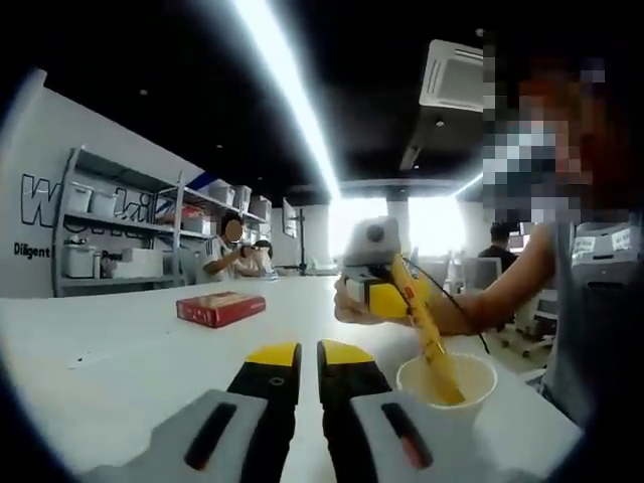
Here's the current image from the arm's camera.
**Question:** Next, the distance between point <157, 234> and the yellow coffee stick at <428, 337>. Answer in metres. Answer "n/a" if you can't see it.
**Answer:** 3.10m.

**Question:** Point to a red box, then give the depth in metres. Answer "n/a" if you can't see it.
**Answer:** <220, 309>, 0.46m

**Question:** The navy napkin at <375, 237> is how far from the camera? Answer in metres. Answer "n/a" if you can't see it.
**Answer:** n/a

